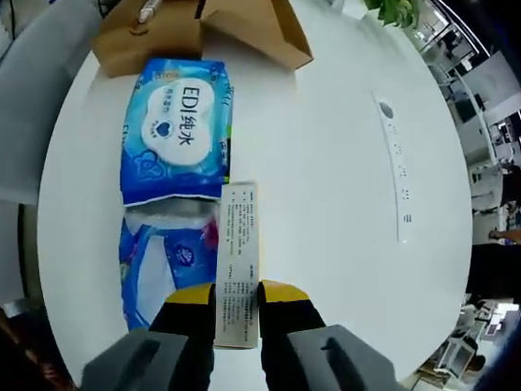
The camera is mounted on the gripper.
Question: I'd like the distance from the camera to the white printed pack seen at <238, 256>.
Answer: 12.0 cm

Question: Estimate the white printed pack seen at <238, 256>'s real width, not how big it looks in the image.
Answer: 2.6 cm

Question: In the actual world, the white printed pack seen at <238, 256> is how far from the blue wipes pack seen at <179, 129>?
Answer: 13.5 cm

